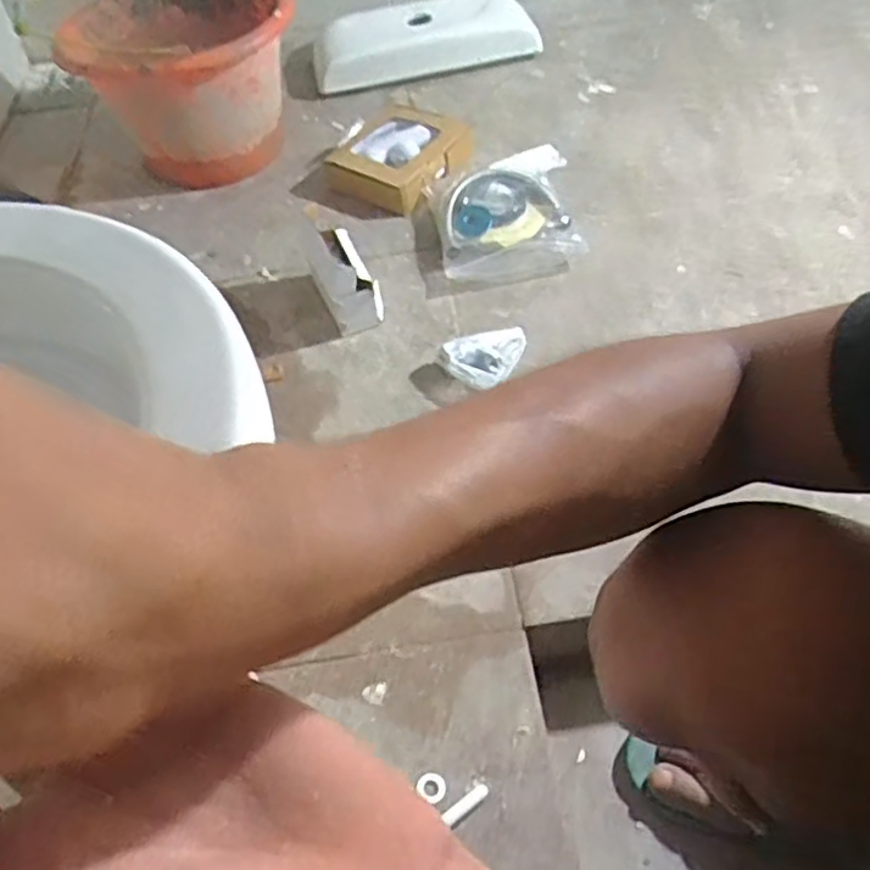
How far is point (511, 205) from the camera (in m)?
0.924
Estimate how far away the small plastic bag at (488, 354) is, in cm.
79.1
